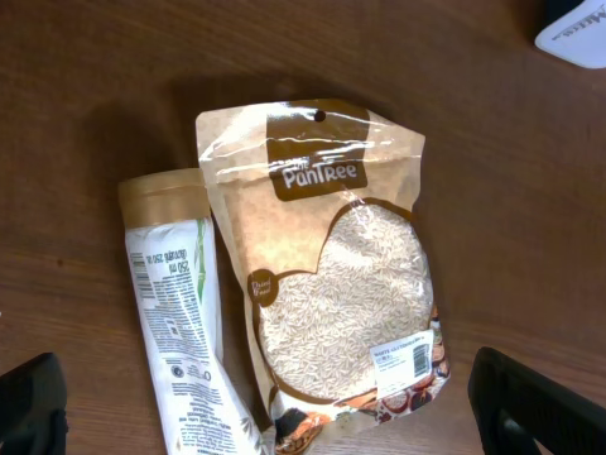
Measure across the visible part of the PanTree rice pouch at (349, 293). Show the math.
True size ~ 22.3 cm
Edges: (298, 101), (383, 421)
Size in the image = sqrt((383 - 298)**2 + (421 - 101)**2) = 331 px
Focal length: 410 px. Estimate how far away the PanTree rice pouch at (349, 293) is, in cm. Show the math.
Depth = focal length * true size / size in the image = 410 * 22.3 / 331 = 27.6 cm
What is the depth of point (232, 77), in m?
0.272
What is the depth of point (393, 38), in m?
0.310
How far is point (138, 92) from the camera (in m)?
0.253
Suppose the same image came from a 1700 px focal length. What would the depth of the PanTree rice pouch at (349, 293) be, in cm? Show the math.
Depth = focal length * true size / size in the image = 1700 * 22.3 / 331 = 114.5 cm
